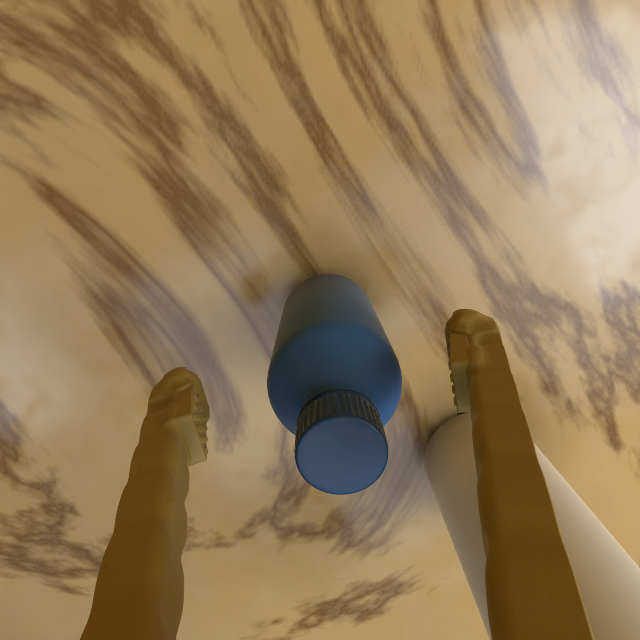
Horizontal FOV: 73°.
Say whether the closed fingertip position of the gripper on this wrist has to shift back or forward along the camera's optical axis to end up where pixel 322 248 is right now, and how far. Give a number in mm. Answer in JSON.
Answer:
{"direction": "forward", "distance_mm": 74}

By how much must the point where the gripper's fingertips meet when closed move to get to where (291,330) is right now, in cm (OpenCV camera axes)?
(-1.3, -1.4, -0.2)

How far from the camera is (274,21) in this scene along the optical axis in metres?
0.212

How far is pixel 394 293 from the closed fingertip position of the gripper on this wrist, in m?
0.099

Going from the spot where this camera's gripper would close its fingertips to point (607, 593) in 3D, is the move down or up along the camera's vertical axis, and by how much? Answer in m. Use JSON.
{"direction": "down", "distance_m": 0.079}

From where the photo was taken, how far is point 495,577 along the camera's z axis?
2.47 inches

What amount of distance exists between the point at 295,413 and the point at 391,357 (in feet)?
0.136

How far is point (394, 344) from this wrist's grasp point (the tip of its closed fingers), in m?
0.103

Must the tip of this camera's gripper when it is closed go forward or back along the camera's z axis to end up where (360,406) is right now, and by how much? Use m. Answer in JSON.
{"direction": "back", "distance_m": 0.043}

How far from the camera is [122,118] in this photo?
22.5 centimetres

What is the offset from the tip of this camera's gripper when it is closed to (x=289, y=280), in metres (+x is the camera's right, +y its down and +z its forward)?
(-0.019, -0.042, 0.080)

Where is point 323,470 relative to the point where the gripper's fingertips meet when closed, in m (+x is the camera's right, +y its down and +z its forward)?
(0.000, 0.026, -0.046)

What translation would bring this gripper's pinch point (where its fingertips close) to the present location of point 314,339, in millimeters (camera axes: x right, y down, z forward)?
(-4, -12, -16)

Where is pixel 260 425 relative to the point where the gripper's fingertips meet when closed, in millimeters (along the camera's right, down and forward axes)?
(-41, 51, 109)

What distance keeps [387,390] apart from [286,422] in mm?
41

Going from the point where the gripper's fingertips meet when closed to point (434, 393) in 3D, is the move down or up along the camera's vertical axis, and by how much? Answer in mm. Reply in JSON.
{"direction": "down", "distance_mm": 29}

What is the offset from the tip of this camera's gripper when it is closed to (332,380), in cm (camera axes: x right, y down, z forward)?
(0.3, 0.2, -2.6)

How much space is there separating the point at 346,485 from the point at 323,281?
0.122 meters

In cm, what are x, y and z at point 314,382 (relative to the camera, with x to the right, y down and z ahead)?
(-0.2, 2.2, 14.8)

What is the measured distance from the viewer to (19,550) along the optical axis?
1.017 ft
